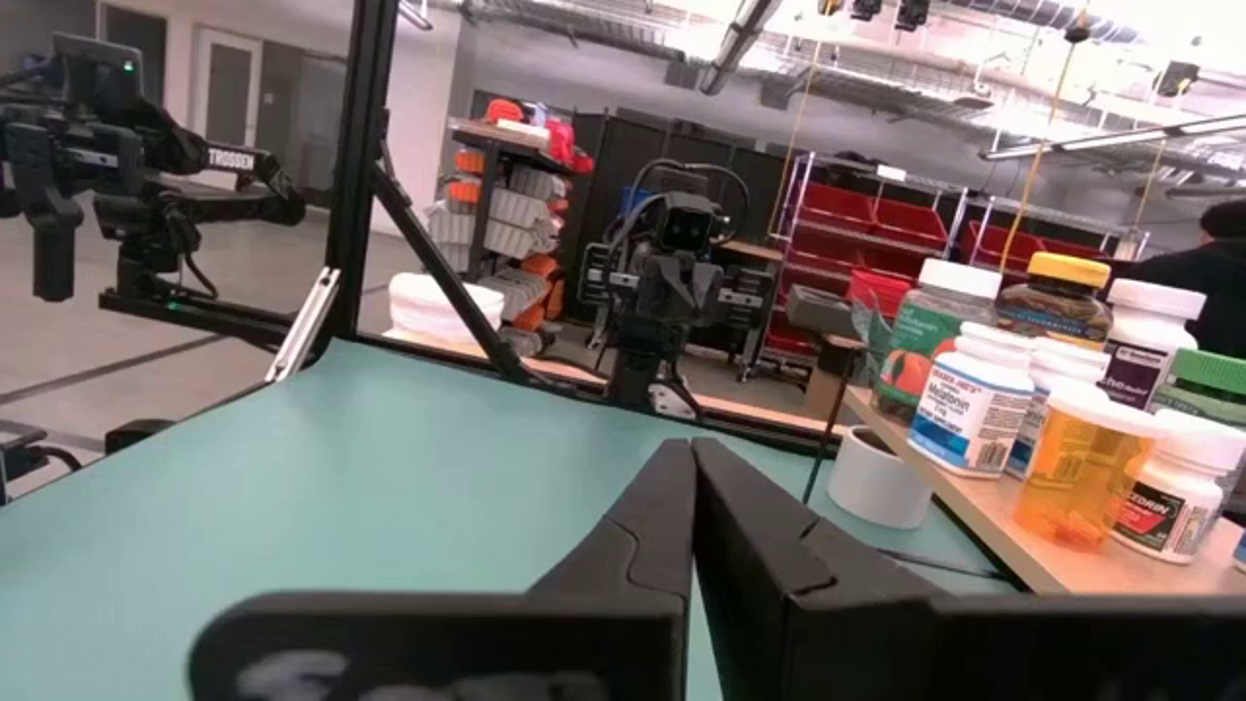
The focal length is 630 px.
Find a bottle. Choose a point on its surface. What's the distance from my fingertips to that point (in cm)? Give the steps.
Where the fingertips would meet: pixel (686, 460), depth ≈ 10.9 cm
Bottle: pixel (980, 388), depth ≈ 34.5 cm
Forward = object depth - fingertip depth = 34.5 - 10.9 = 23.6 cm
Right of the fingertips ≈ 18.5 cm
Down from the fingertips ≈ 0.1 cm
Straight-line distance = √(forward² + right² + down²) = √(23.6² + 18.5² + 0.1²) = 30.0 cm
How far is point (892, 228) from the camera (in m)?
4.465
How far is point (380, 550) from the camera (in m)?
0.409
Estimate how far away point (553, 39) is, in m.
4.926
